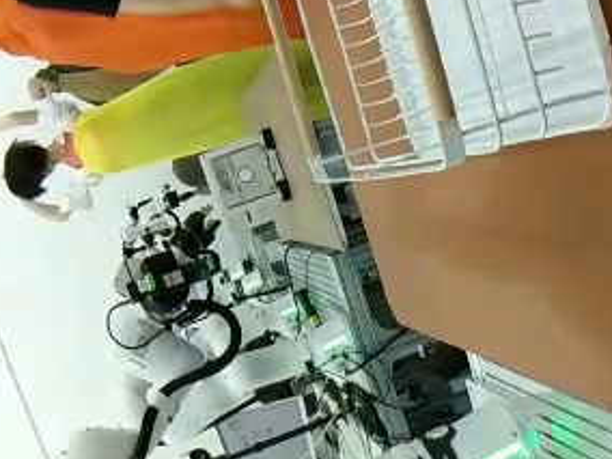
Question: I need the depth offset of point (91, 261) relative to point (600, 442), please. (Unit: feet) Roughly is fine.
Answer: 15 ft

Question: Estimate the real-world distance between point (386, 442) and point (464, 287). (Unit: feet) Roughly is fine.
Answer: 5 ft

Question: distance between point (348, 363) and point (91, 261)? (Unit: feet) Roughly is fine.
Answer: 12 ft

Question: So how far away from us is point (348, 363) in this picture? (Unit: feet) Roughly is fine.
Answer: 7 ft

Question: Please report the distance between the lens and point (326, 263). (Unit: feet) Roughly is fine.
Answer: 8 ft

Question: Tell me the distance between the camera and point (498, 408). (Unit: feet) Roughly is fine.
Answer: 4 ft

Question: How much extra depth does point (386, 442) have over point (464, 287)? (Unit: feet) Roughly is fine.
Answer: 4 ft

Question: Tell me the distance between point (600, 442) and point (326, 263). (Unit: feet) Roughly is fine.
Answer: 5 ft

